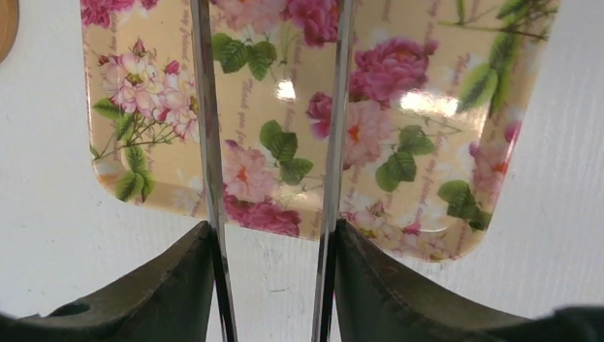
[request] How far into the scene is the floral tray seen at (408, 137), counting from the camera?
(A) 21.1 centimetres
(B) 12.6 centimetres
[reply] (A) 21.1 centimetres
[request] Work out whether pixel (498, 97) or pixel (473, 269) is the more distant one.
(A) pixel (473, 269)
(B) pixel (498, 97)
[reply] (A) pixel (473, 269)
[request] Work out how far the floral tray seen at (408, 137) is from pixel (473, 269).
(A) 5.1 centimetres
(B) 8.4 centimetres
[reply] (B) 8.4 centimetres
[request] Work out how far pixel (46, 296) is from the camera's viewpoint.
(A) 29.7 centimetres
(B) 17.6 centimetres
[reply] (A) 29.7 centimetres
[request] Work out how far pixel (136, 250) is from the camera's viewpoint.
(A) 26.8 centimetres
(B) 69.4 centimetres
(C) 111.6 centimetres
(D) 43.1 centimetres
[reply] (A) 26.8 centimetres
